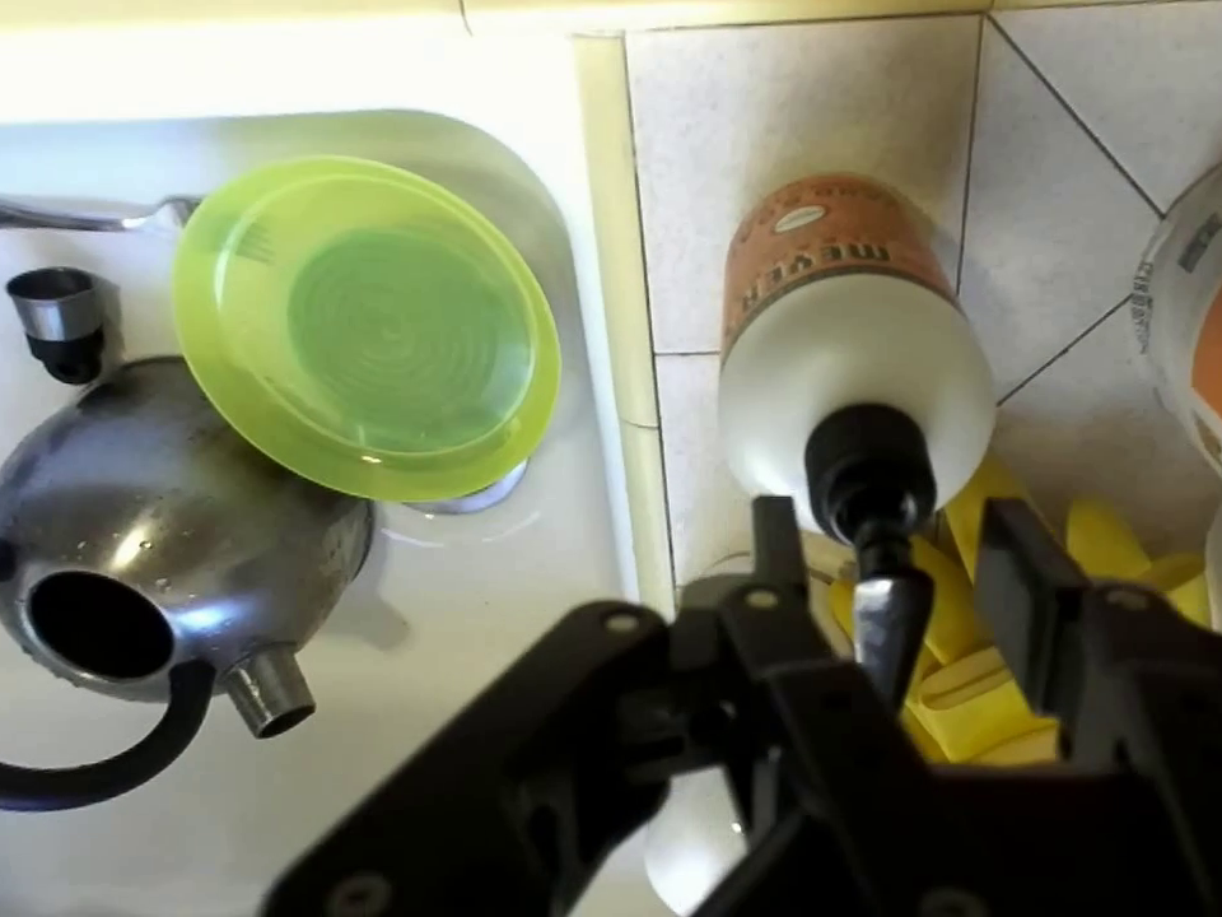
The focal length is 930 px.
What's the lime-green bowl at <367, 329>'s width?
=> 18.1 centimetres wide.
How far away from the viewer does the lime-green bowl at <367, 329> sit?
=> That's 47.2 centimetres.
